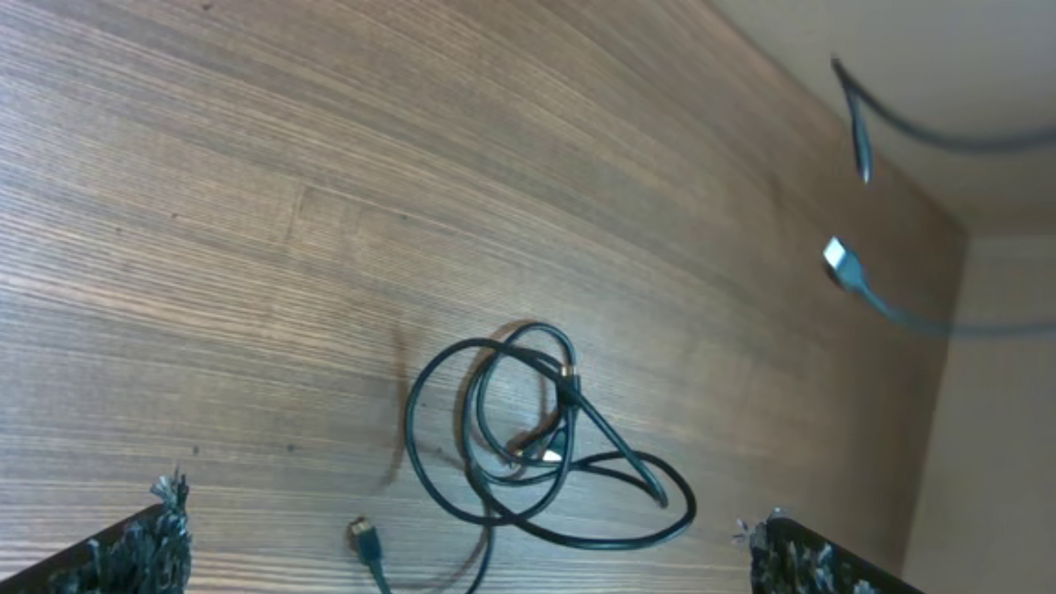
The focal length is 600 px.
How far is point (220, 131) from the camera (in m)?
0.326
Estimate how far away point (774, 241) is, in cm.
61.0
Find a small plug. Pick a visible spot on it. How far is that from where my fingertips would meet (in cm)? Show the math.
Where the fingertips would meet: at (473, 542), depth: about 9.5 cm
Small plug: at (365, 539), depth: about 39.1 cm
Forward = object depth - fingertip depth = 39.1 - 9.5 = 29.6 cm
Right of the fingertips: about -7.4 cm
Down from the fingertips: about 10.3 cm
Total distance = sqrt(forward^2 + right^2 + down^2) = sqrt(29.6^2 + (-7.4)^2 + 10.3^2) = 32.2 cm
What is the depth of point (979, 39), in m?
0.499
